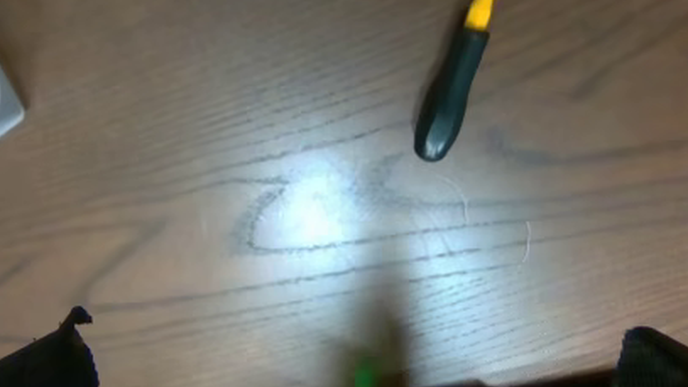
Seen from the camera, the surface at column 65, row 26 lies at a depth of 307 millimetres.
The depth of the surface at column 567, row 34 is 282 millimetres.
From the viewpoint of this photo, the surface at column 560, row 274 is 349 millimetres away.
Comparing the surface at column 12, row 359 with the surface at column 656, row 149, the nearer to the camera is the surface at column 12, row 359.
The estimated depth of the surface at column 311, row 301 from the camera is 380 millimetres.
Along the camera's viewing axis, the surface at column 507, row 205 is 331 millimetres out.
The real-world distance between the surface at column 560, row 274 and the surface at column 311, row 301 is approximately 164 millimetres.
